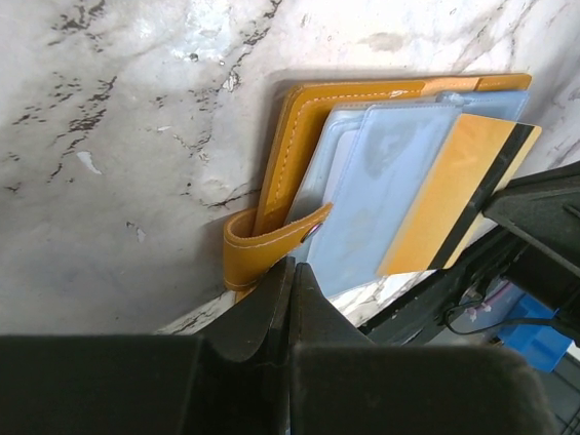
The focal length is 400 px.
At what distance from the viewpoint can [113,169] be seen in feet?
0.296

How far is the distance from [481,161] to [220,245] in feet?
0.384

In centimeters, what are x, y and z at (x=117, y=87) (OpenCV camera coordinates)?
(-3.4, -2.6, 8.1)

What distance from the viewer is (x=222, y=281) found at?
138mm

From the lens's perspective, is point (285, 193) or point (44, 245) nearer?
point (44, 245)

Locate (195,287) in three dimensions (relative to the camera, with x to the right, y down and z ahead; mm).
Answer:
(-31, 23, 132)

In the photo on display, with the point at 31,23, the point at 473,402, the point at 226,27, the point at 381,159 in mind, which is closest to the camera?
the point at 473,402

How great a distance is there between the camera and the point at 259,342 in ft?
0.243

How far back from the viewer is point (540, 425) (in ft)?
0.092

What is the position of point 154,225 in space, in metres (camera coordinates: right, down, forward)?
(-0.035, 0.002, 0.106)

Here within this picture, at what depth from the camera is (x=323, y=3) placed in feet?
0.324

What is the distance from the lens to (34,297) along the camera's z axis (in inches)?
3.79

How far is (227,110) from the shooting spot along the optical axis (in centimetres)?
9.9

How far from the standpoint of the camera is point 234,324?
0.085 meters

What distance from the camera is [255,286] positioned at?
4.74 inches

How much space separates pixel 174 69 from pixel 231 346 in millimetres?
57

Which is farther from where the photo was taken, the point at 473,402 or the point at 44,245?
the point at 44,245

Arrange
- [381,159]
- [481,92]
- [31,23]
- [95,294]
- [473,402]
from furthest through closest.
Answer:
[481,92] → [381,159] → [95,294] → [31,23] → [473,402]

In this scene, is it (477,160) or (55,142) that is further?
(477,160)

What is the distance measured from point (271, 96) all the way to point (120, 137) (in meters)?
0.039

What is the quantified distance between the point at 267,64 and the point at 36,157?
54 millimetres

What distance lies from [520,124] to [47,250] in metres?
0.173

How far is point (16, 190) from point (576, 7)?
0.790 ft
